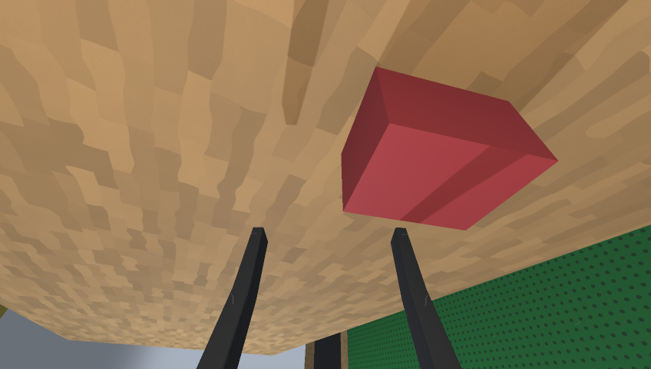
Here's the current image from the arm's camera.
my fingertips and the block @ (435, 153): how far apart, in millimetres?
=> 63 mm
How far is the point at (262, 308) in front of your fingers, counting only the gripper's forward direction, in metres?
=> 0.064 m
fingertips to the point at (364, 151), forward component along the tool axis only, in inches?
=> 0.3 in
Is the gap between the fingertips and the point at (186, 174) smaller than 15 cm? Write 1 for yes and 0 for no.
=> 1
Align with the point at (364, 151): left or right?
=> right
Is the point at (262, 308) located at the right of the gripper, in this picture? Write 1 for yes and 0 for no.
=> 0
